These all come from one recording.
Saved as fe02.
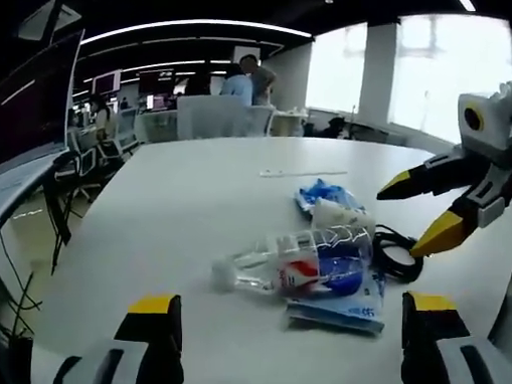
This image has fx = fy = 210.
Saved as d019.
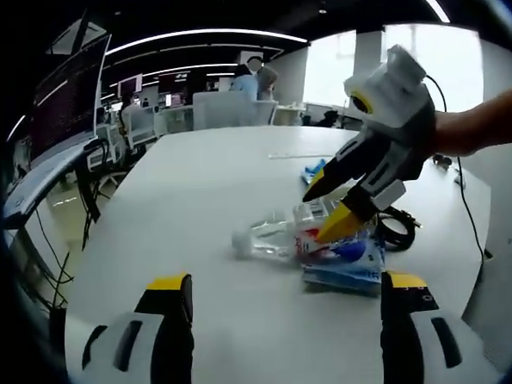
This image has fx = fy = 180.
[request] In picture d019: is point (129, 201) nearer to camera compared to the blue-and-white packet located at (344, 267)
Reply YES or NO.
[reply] NO.
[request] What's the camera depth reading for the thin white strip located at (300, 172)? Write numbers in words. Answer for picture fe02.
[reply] Sixty-one centimetres.
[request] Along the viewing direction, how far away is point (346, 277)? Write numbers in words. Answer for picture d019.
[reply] Sixteen centimetres.
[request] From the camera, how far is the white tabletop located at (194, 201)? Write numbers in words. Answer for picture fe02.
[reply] Forty-two centimetres.
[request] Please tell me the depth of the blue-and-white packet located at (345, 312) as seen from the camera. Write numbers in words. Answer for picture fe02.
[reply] Eighteen centimetres.
